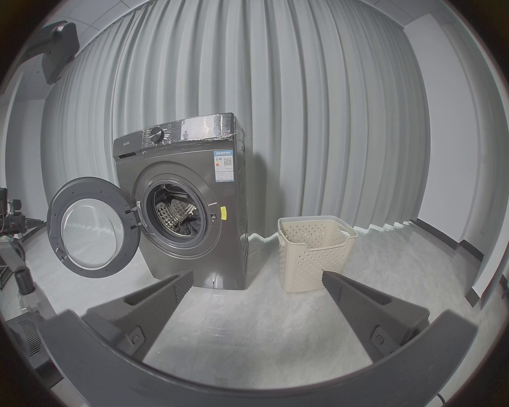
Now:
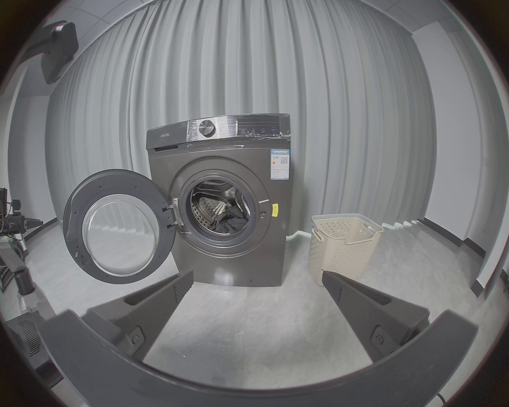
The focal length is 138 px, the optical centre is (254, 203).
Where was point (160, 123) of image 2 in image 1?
[139, 126]
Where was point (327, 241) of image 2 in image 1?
[287, 246]
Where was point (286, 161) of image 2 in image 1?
[229, 162]
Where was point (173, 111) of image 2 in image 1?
[151, 114]
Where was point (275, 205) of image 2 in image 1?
[223, 208]
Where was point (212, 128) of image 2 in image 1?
[160, 135]
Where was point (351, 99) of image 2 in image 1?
[330, 94]
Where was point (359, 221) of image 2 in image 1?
[335, 224]
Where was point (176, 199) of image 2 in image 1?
[138, 202]
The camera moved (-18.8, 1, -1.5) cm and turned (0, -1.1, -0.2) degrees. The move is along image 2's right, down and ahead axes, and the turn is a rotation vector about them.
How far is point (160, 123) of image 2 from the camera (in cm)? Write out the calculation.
Same point in image 1: (139, 126)
Lens distortion: too large to triangulate
Depth ≈ 89.3 cm
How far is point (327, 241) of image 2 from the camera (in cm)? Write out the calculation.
Same point in image 1: (287, 246)
Lens distortion: too large to triangulate
Depth ≈ 59.1 cm
